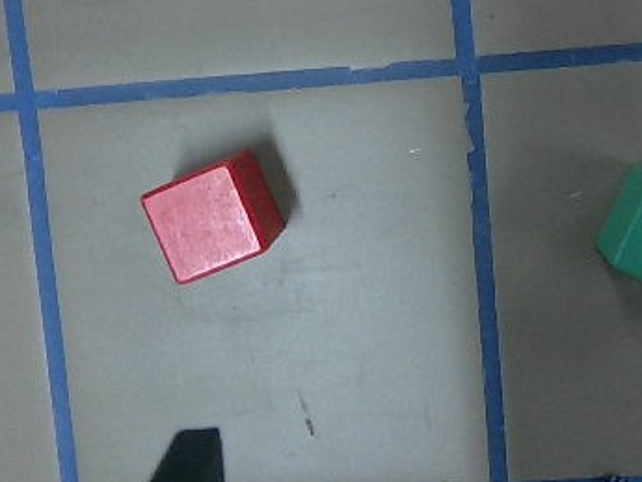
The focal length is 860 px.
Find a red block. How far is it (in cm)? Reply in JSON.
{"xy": [214, 218], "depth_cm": 41.5}
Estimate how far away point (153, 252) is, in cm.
47.0
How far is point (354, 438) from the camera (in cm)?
47.9
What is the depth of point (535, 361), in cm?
47.2
